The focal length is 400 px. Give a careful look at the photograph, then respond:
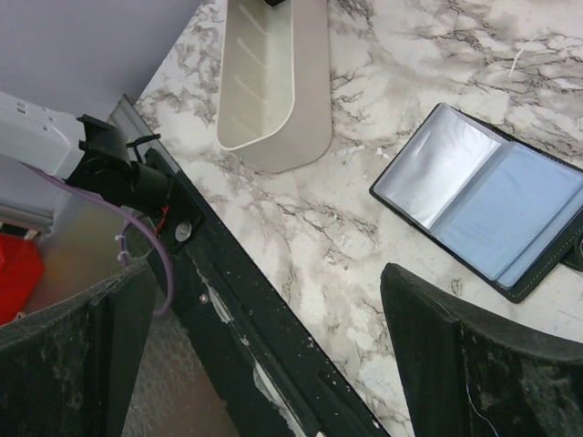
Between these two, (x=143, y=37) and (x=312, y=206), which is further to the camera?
(x=143, y=37)

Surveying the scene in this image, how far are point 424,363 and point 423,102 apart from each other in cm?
32.3

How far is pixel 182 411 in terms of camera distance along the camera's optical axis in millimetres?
438

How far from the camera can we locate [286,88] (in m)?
0.491

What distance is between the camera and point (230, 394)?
40.7 centimetres

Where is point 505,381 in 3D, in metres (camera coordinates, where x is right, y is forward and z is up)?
(0.036, 0.067, -0.028)

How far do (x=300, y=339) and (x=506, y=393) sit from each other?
32.8 centimetres

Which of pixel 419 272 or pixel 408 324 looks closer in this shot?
pixel 408 324

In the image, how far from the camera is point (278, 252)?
42.7cm

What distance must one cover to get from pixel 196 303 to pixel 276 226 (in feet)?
0.457

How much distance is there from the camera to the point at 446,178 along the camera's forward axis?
12.89 inches

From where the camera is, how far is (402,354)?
0.124 m

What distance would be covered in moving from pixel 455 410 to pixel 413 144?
281 mm

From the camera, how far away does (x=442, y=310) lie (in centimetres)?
9.6

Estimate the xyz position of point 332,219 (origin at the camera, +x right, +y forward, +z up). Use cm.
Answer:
(4.0, 39.9, -0.2)

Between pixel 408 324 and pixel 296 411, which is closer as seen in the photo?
pixel 408 324

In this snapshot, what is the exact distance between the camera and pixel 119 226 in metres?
0.620
